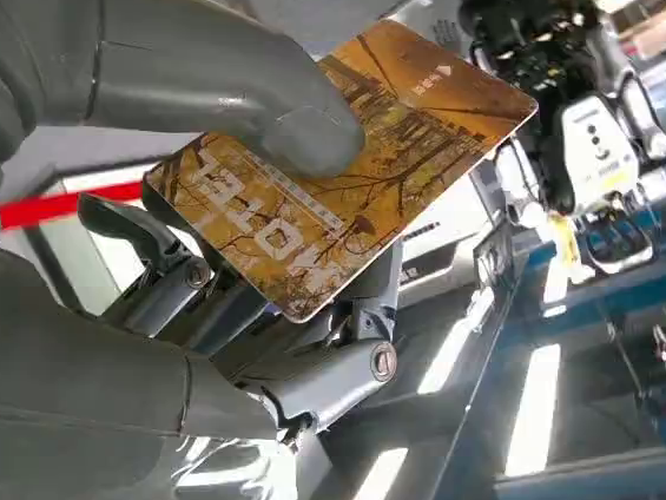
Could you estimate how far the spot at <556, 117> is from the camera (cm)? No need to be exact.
about 181 cm
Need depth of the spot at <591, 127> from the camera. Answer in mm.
about 1792 mm
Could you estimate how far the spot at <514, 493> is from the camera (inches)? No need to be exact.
about 95 in
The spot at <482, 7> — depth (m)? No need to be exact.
about 1.88 m
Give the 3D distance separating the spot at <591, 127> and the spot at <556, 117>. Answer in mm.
about 125 mm
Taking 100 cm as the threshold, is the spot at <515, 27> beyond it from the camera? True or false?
true
